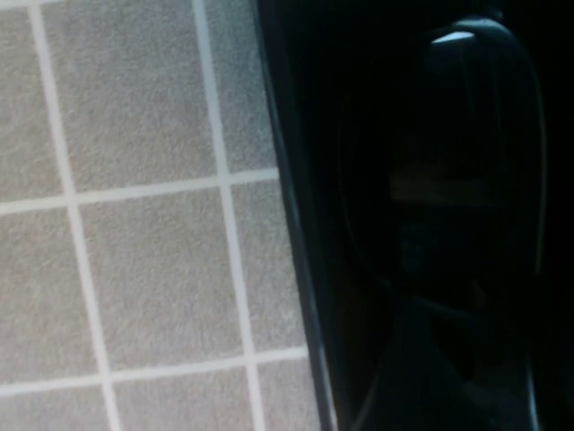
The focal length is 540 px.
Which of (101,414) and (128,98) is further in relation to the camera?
(101,414)

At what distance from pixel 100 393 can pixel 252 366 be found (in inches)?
1.71

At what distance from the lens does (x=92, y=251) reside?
0.143m

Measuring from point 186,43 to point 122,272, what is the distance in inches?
2.41

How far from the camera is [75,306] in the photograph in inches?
5.75

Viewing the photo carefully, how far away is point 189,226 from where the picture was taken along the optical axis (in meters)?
0.142

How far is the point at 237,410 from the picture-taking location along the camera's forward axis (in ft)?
0.497

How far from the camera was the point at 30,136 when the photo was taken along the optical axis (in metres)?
0.136

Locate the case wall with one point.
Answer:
(296, 225)

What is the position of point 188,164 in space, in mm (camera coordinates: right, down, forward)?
(-23, -14, 137)

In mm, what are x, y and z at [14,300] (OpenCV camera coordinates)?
(-71, 21, 146)

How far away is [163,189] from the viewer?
13.9cm

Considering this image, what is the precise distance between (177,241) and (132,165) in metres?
0.023

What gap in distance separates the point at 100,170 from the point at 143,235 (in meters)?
0.020

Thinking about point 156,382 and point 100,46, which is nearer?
point 100,46

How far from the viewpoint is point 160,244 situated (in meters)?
0.143

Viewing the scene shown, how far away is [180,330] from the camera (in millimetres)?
147
